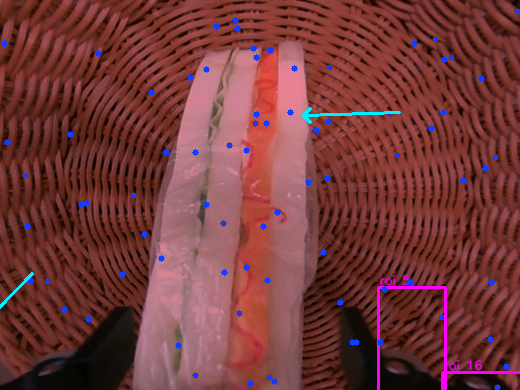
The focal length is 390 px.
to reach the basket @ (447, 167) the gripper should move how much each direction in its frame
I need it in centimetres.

right by 10.6 cm, up by 5.8 cm, forward by 4.9 cm

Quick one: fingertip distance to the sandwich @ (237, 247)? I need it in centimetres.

5.4 cm

